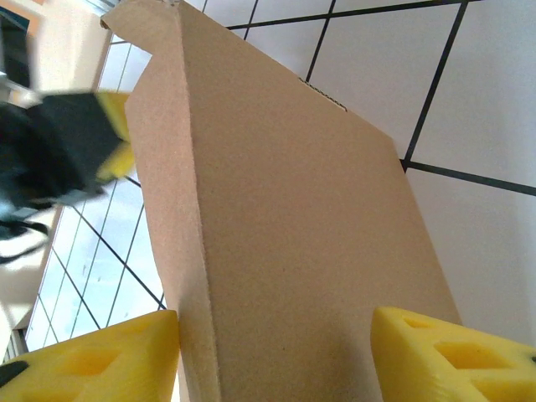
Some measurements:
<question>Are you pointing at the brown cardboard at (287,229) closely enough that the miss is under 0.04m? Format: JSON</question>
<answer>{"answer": true}</answer>
